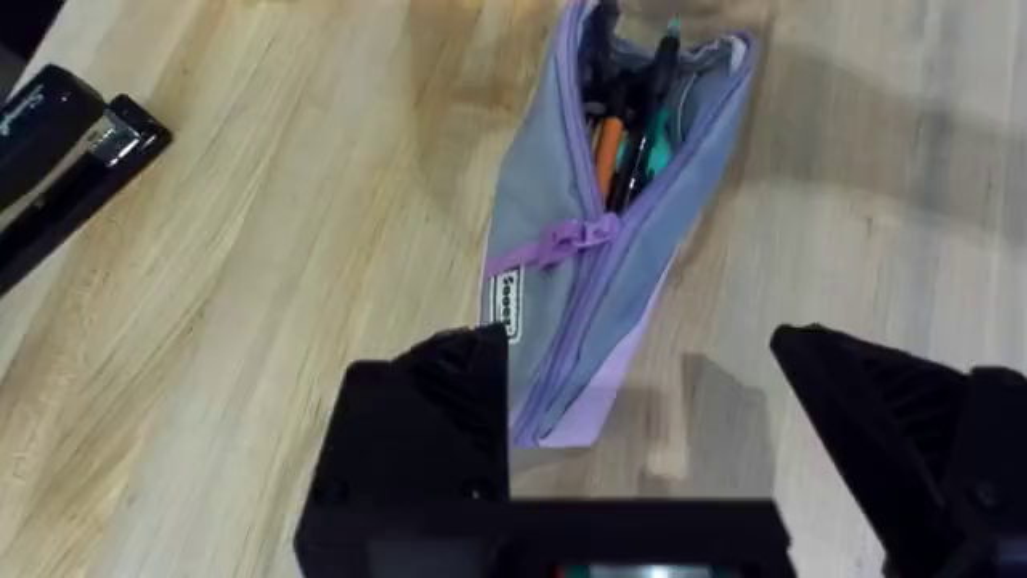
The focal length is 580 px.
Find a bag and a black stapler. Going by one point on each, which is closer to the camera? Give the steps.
Bag: pixel (580, 257), depth ~ 23.8 cm
Black stapler: pixel (81, 142), depth ~ 32.1 cm
Comparison: 23.8 < 32.1
Closer to the camera: bag
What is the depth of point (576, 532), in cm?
8.7
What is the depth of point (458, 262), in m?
0.333
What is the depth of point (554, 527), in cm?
8.9
